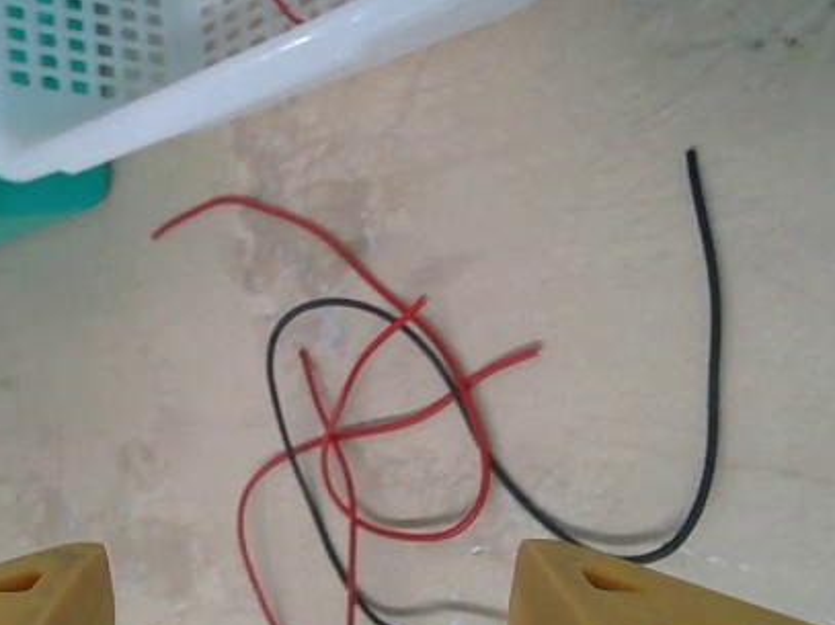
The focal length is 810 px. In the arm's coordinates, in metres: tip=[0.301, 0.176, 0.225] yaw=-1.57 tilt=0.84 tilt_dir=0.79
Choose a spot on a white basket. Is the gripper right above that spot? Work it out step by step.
White basket: at (113, 42)
Where the gripper would land: (727, 438)
Offset right in the picture ≈ -0.252 m
Offset up in the picture ≈ 0.177 m
Picture right, in the arm's axes = (cos(yaw), sin(yaw)) = (cos(-1.57), sin(-1.57)) = (0.001, -1.000)
Picture up, in the arm's axes = (-sin(yaw), cos(yaw)) = (1.000, 0.001)
Move = offset right × picture right + offset up × picture up = -0.252 × (0.001, -1.000) + 0.177 × (1.000, 0.001) = (0.177, 0.252) m
New position = tip + move = (0.301, 0.176) + (0.177, 0.252) = (0.478, 0.428) m
Distance to move = √(0.177² + 0.252²) = 0.308 m
Lined up (within 0.02 m)? 0.308 ≥ 0.02, so no
